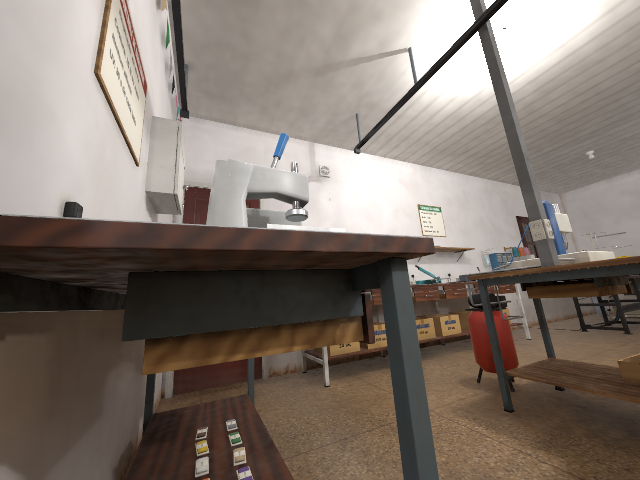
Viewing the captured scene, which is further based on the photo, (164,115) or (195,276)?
(164,115)

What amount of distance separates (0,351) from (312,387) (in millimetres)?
2143

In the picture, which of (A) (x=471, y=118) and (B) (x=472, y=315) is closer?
(B) (x=472, y=315)

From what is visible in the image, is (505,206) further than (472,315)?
Yes

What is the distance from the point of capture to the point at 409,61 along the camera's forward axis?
2381 millimetres

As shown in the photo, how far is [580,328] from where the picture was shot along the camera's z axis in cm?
404.0

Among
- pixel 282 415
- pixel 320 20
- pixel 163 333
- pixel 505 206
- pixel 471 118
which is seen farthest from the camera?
pixel 505 206

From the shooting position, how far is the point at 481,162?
4.391 meters

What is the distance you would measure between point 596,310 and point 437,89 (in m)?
6.396

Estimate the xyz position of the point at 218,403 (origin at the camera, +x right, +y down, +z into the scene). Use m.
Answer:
(-0.559, 0.901, 1.396)

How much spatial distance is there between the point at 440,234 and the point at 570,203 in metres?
4.547

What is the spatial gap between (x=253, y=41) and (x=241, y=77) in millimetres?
391

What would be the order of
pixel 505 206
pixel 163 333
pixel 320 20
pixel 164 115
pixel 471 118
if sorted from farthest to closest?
1. pixel 505 206
2. pixel 471 118
3. pixel 320 20
4. pixel 164 115
5. pixel 163 333

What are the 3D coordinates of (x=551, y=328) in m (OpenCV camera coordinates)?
(3.862, 1.476, 4.224)

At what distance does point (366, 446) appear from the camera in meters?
1.273

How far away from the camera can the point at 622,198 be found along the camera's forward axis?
5.306 metres

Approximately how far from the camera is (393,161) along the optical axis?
407.8 cm

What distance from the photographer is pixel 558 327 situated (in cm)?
427.1

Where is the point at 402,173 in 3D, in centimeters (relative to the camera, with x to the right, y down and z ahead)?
(133.5, -107.6, 409.8)

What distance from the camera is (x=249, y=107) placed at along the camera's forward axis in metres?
2.799

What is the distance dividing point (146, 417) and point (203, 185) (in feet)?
6.915

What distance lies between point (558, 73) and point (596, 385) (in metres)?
3.022

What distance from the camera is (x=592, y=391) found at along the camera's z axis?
1.224 metres
